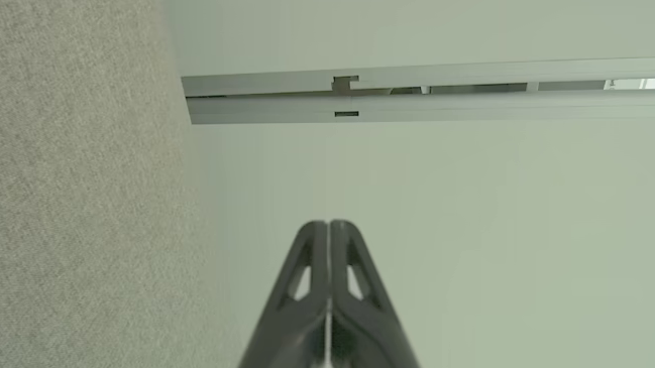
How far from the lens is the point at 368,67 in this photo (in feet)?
2.20

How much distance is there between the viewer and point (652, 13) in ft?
2.03

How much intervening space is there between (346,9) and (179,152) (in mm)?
350

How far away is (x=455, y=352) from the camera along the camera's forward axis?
3.240 feet

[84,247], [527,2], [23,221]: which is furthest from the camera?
[527,2]

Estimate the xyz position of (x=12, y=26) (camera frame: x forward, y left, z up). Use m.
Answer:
(0.200, 0.129, 0.065)

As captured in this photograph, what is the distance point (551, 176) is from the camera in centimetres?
76.1

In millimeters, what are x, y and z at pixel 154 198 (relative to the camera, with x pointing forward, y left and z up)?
(325, 113, -9)

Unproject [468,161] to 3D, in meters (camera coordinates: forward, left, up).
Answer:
(0.749, -0.216, 0.035)

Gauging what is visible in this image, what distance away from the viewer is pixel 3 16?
19.5 cm

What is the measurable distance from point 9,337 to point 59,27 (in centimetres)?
14.2

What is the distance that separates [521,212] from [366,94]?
0.32 metres

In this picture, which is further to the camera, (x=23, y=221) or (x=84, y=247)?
(x=84, y=247)

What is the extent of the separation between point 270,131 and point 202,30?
16.9cm

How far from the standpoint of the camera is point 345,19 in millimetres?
638

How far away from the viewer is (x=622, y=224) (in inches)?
31.69

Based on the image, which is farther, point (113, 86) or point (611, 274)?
point (611, 274)

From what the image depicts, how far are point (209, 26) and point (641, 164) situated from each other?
0.66 meters

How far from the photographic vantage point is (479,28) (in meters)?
0.64

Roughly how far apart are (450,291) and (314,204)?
0.31 meters

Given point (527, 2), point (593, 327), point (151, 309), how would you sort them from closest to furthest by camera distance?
point (151, 309) → point (527, 2) → point (593, 327)

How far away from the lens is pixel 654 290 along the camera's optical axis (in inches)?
35.00
